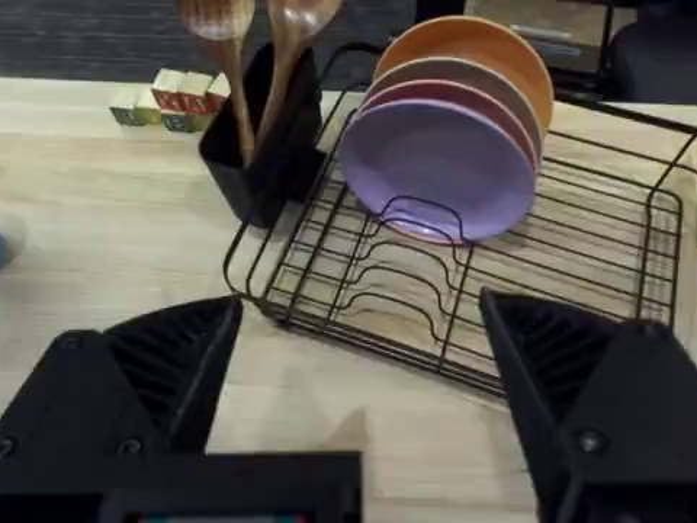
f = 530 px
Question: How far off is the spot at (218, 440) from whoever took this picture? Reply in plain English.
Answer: 46.3 centimetres or so.

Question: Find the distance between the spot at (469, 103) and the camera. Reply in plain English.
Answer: It's about 41.9 centimetres away.

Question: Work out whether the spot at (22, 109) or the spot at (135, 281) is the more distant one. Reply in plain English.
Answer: It's the spot at (22, 109).

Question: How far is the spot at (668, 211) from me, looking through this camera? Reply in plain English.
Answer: Approximately 55.7 centimetres.

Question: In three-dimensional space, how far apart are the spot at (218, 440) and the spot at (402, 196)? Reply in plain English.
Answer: My estimate is 28.0 centimetres.

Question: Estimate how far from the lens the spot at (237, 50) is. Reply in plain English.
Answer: Close to 45.5 centimetres.

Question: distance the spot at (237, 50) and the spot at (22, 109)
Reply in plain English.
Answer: Around 34.8 centimetres, point to point.

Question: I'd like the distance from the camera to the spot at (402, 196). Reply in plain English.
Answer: Maybe 51.9 centimetres.

